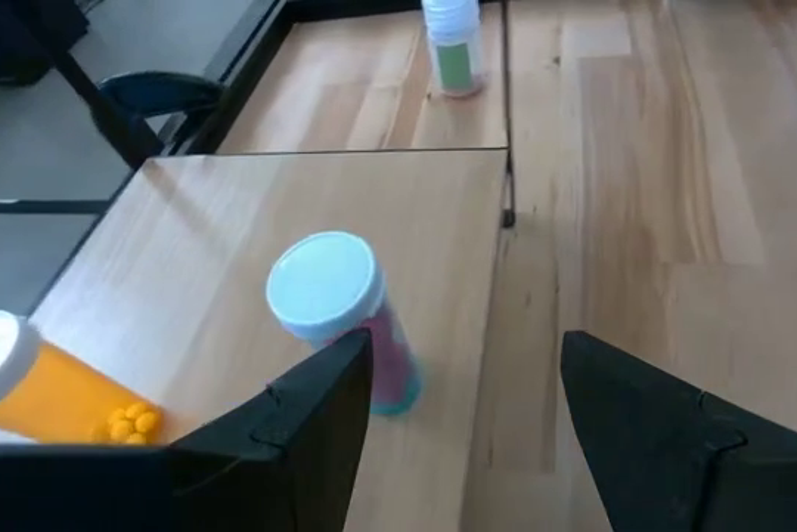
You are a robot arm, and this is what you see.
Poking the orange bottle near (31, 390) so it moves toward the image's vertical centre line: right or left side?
Left.

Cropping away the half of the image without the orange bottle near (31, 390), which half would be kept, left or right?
Left.

